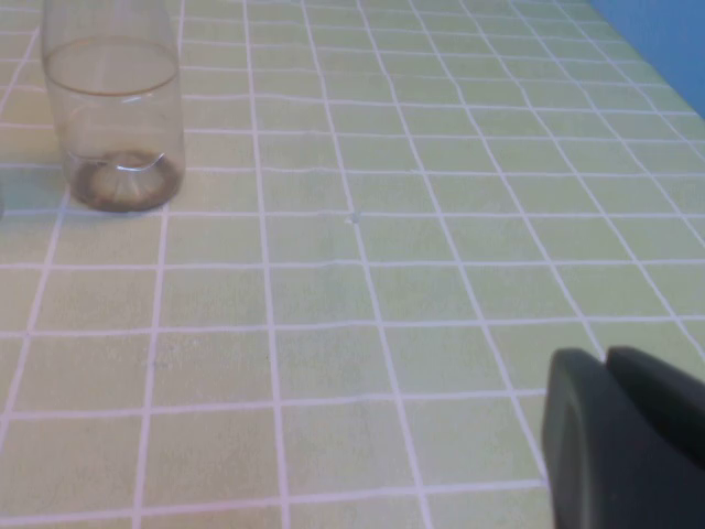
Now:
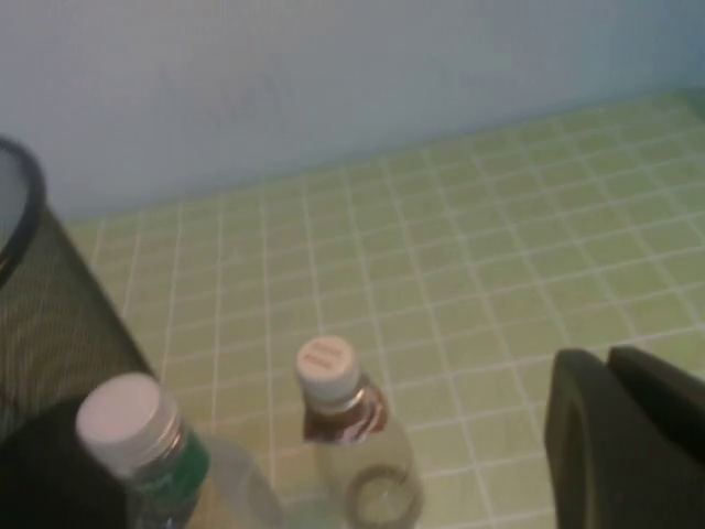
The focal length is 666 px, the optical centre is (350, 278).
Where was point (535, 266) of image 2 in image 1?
[370, 45]
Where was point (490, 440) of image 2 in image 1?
[281, 153]
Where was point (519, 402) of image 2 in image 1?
[323, 132]
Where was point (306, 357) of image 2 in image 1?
out of view
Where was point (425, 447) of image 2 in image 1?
[201, 147]
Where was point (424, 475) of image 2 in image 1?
[192, 167]
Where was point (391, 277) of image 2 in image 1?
[206, 20]
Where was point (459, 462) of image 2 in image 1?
[239, 163]
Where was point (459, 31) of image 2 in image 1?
out of view
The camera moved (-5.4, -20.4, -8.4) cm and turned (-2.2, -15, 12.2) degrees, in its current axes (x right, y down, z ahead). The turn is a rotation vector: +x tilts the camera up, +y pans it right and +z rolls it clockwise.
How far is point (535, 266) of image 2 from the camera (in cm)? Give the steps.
In image 1: (370, 45)
Lens distortion: small
Corrected for the turn = (370, 45) rotated by (2.2, 15, -12.2) degrees = (494, -10)
Disparity in y = -10 - 266 = -276 px
Pixels from centre = -10 - 278 = -288 px
Depth = (focal length * move down - pixels from centre * move ahead) / disparity = (666 * (-20.4) - (-288) * (-8.4)) / (-276) = (-13586.4 - 2419.2) / (-276) = -16005.6 / (-276) = 58.0 cm
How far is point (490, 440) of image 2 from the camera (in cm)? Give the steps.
In image 1: (281, 153)
Lens distortion: small
Corrected for the turn = (281, 153) rotated by (2.2, 15, -12.2) degrees = (427, 125)
Disparity in y = 125 - 440 = -315 px
Pixels from centre = 125 - 278 = -153 px
Depth = (focal length * move down - pixels from centre * move ahead) / disparity = (666 * (-20.4) - (-153) * (-8.4)) / (-315) = (-13586.4 - 1285.2) / (-315) = -14871.6 / (-315) = 47.2 cm
